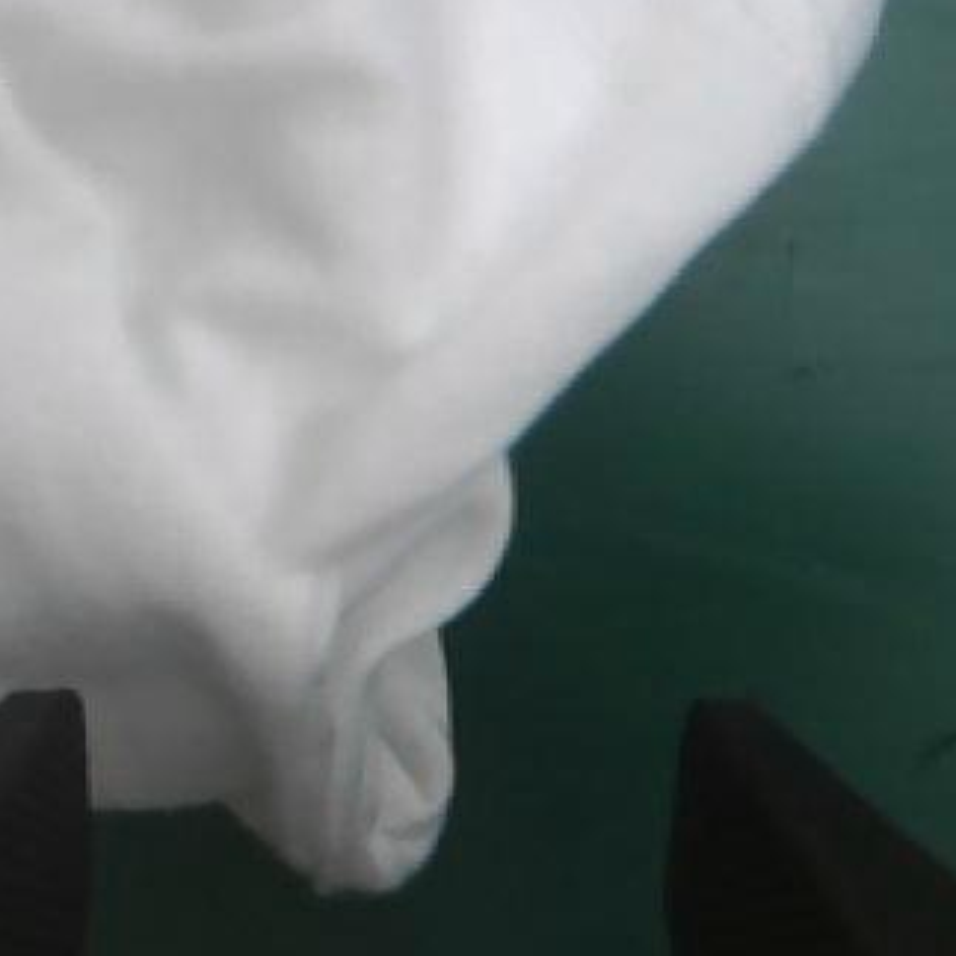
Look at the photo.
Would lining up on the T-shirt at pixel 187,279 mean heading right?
No
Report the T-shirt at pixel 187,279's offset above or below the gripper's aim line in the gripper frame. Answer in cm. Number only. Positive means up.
4.1
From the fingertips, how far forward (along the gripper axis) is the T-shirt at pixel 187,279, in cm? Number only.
1.6
